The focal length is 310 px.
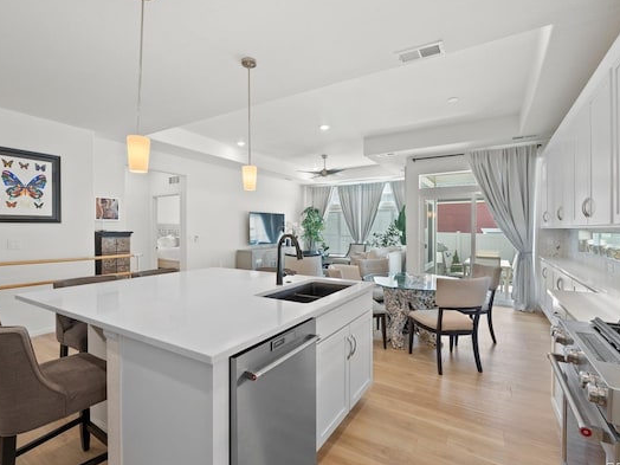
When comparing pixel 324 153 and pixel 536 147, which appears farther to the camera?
pixel 324 153

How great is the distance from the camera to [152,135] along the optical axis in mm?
4506

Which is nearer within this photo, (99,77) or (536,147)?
(99,77)

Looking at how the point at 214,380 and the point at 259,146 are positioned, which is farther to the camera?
the point at 259,146

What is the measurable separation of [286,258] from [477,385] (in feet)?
11.0

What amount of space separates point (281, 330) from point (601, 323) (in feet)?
4.49

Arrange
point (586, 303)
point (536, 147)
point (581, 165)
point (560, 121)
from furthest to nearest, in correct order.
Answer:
point (536, 147), point (560, 121), point (581, 165), point (586, 303)

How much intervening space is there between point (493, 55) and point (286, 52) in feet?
6.15

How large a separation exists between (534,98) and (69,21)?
13.2ft

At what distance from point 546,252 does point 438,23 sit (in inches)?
167

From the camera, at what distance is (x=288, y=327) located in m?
1.35

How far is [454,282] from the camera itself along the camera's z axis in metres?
2.76

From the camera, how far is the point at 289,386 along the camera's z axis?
4.50 ft

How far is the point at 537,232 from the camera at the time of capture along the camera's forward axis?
4810 mm

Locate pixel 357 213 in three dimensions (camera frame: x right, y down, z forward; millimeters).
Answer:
(1360, -545, 8832)

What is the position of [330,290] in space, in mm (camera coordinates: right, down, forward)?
(152, 431, 2314)

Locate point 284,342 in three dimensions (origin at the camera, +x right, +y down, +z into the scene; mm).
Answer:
(-112, 479, 1356)

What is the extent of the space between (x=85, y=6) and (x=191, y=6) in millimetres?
658

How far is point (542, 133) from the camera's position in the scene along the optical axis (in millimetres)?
4286

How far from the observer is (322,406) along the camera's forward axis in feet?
5.59

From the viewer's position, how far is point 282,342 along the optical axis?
1340 millimetres

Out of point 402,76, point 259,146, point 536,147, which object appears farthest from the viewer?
point 259,146

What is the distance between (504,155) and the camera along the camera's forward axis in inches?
196
